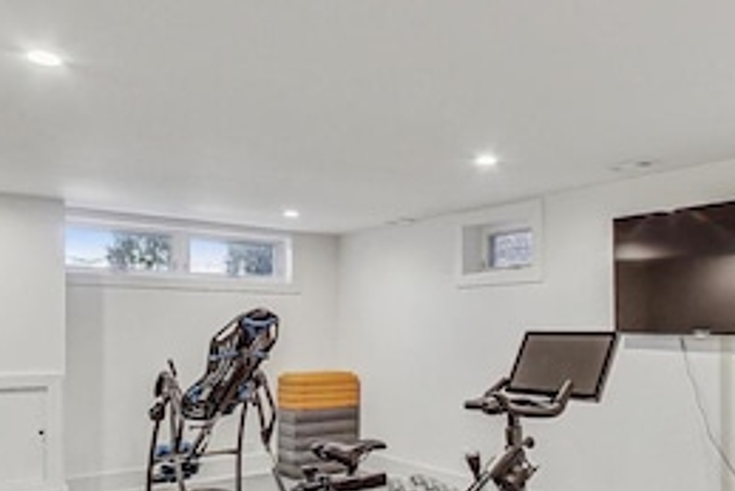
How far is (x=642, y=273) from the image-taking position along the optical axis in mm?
4127

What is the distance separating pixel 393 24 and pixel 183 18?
2.10ft

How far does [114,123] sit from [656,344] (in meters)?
3.26

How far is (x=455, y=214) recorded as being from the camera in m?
5.79

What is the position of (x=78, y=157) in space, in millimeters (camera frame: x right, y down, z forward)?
(-1569, -447, 4256)

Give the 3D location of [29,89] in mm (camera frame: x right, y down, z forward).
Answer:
(-1293, -581, 3065)

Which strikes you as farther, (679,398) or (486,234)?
(486,234)

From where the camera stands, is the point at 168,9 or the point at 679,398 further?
the point at 679,398

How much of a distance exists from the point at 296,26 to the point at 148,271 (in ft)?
14.9

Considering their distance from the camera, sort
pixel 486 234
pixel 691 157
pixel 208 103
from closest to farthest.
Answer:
pixel 208 103 < pixel 691 157 < pixel 486 234

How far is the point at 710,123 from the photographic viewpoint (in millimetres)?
3212

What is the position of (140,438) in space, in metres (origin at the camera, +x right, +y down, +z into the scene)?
(-1.89, 1.71, 6.11)

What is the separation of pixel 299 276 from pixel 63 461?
2641 mm

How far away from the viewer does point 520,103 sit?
118 inches

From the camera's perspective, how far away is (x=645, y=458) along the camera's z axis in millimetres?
4102

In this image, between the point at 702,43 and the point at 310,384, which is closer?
the point at 702,43

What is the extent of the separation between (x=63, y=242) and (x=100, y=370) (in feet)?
3.69

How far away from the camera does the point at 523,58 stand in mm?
2518

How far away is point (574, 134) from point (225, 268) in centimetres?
422

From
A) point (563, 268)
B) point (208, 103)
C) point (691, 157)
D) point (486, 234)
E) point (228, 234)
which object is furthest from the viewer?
point (228, 234)

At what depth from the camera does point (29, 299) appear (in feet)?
18.2

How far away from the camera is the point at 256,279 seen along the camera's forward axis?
22.6ft

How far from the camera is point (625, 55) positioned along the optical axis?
245 centimetres
